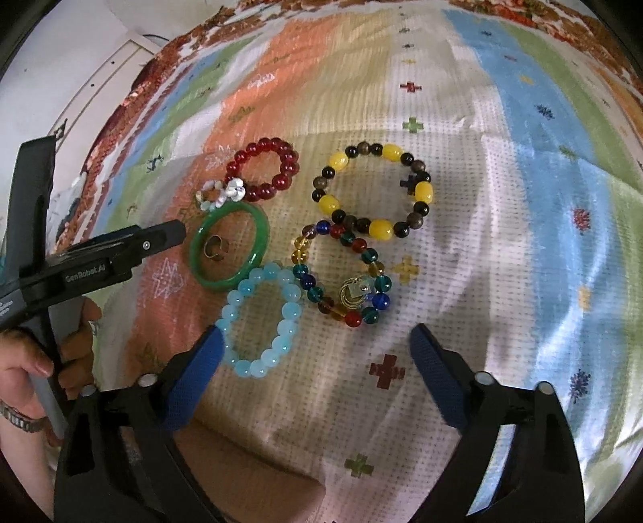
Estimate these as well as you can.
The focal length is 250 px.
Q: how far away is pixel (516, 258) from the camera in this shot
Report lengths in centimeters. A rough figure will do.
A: It's 11 centimeters away.
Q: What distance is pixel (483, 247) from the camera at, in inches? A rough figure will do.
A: It's roughly 5 inches from the lens.
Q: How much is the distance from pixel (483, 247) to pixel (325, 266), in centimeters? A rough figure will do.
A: I get 10 centimeters.
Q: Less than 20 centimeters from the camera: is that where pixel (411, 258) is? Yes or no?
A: yes
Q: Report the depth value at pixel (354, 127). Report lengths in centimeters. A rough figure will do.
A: The depth is 18 centimeters.
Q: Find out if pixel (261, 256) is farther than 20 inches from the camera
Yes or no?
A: no
